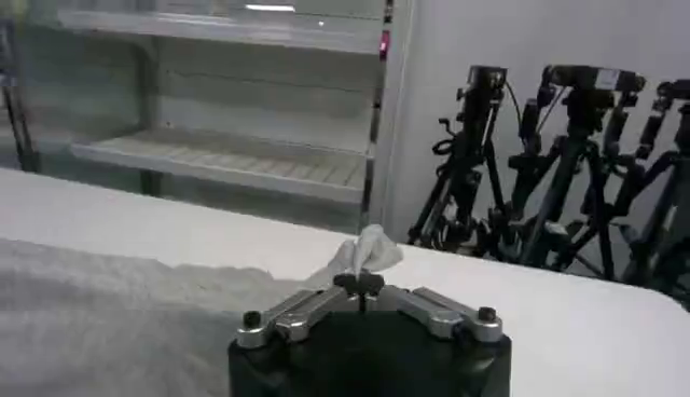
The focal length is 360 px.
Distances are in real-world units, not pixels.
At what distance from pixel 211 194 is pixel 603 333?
52.16 inches

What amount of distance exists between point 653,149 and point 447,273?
981mm

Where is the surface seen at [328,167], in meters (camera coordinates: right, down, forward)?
(-0.064, -0.115, 1.091)

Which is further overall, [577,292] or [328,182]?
[328,182]

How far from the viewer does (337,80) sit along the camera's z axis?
1.21 m

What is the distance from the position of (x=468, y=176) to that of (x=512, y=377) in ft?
2.00

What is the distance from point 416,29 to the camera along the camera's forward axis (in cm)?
124.2

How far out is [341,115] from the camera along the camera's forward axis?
4.062 feet

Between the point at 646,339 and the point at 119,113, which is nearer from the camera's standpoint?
the point at 646,339

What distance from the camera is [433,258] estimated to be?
499mm

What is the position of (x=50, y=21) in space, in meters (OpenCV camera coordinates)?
(-0.816, -0.502, 0.964)

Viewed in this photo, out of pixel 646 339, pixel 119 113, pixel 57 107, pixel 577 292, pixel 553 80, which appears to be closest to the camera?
pixel 646 339

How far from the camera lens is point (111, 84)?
1189 mm

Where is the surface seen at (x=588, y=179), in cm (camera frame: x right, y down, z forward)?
(80.3, -8.7, 119.0)

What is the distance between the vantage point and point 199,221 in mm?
537

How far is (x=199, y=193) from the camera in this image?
4.653 ft

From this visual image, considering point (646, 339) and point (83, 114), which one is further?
point (83, 114)

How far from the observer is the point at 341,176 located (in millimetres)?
1033

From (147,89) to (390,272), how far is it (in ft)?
4.29

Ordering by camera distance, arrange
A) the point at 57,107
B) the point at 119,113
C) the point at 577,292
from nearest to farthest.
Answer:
1. the point at 577,292
2. the point at 57,107
3. the point at 119,113

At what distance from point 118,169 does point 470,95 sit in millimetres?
1221

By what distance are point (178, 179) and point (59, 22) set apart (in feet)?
2.01

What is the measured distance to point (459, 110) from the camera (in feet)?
4.28
